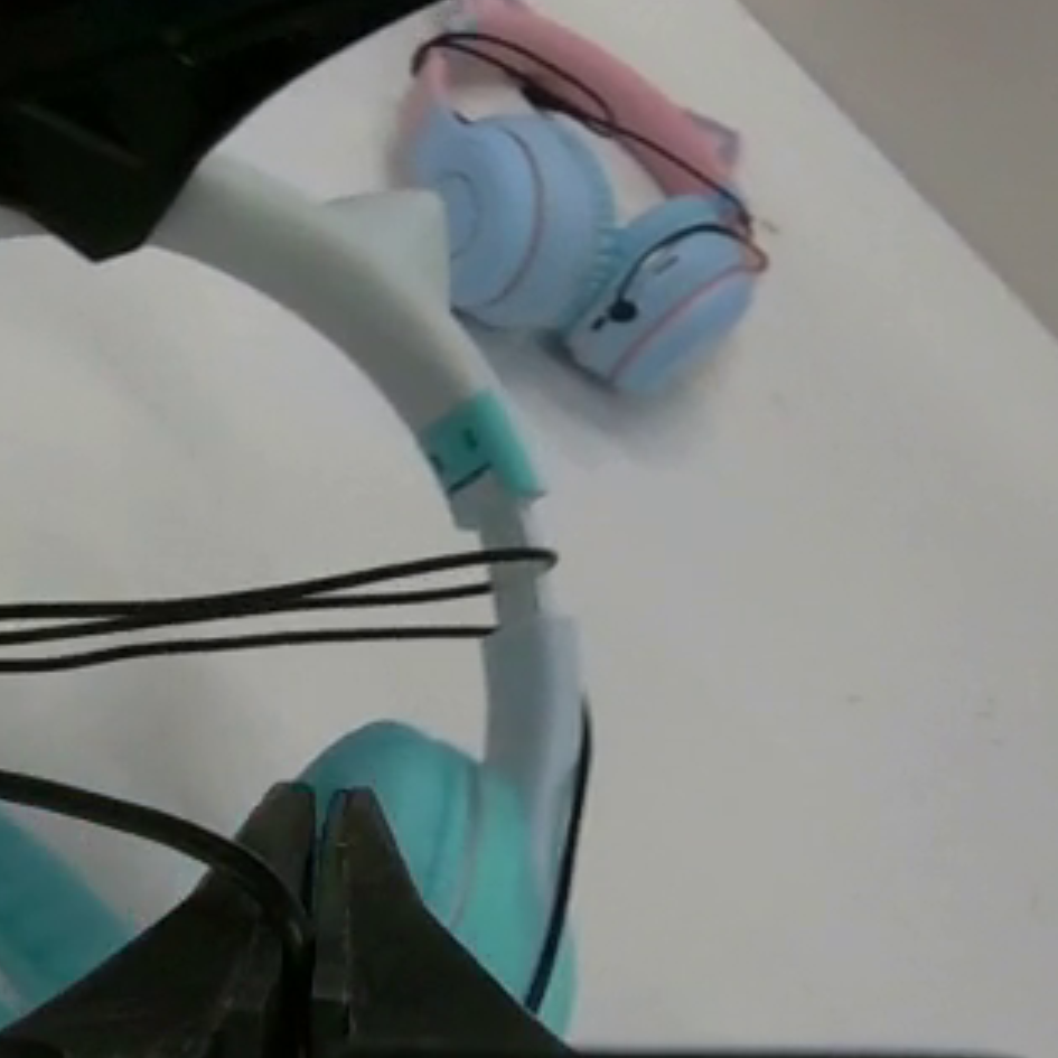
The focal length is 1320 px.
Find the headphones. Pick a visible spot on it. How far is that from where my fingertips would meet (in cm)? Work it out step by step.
Where the fingertips would meet: at (320, 818), depth ≈ 14.9 cm
Headphones: at (646, 297), depth ≈ 50.8 cm
Ahead = object depth - fingertip depth = 50.8 - 14.9 = 35.9 cm
Right of the fingertips ≈ 11.2 cm
Down from the fingertips ≈ -15.5 cm
Total distance = √(ahead² + right² + down²) = √(35.9² + 11.2² + (-15.5)²) = 40.7 cm
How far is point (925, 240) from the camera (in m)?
0.750
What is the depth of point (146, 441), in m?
0.455
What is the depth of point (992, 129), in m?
0.727
